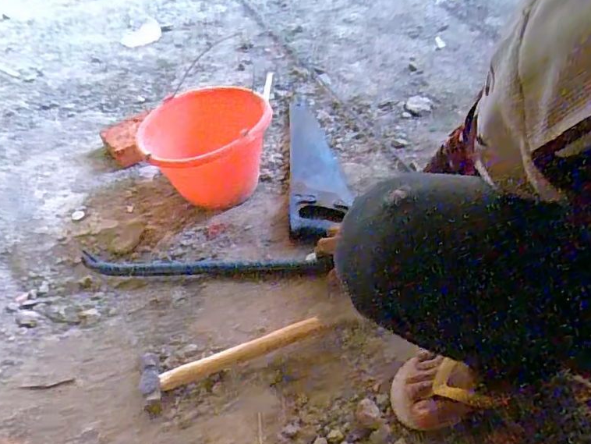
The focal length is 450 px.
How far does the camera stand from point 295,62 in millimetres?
1217

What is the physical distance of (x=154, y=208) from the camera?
2.865 ft

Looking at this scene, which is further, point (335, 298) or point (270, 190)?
point (270, 190)

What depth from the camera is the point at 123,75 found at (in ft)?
3.940

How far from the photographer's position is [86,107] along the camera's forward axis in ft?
3.648

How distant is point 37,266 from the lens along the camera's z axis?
0.776 meters

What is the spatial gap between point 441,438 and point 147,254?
20.99 inches

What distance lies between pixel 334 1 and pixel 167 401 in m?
1.323

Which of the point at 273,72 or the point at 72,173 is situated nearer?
the point at 72,173

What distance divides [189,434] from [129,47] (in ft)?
3.557

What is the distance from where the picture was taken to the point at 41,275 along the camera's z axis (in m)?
0.764

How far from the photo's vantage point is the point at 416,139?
989 mm

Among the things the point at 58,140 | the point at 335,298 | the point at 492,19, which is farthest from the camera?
the point at 492,19

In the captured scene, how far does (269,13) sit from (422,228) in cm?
100.7

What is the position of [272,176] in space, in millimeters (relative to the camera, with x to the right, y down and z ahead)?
(-47, -92, 927)

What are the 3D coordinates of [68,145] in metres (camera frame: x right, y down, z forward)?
(-0.499, -0.168, 0.996)

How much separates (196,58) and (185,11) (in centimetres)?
29.6

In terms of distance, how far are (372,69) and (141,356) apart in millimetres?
893

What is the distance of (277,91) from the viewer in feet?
3.653

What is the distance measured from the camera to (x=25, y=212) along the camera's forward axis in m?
0.869

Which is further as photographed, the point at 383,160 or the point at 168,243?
the point at 383,160

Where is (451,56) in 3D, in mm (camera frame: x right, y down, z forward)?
(420, -444, 1220)

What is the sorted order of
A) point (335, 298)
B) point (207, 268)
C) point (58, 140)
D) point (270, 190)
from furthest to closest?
point (58, 140), point (270, 190), point (207, 268), point (335, 298)
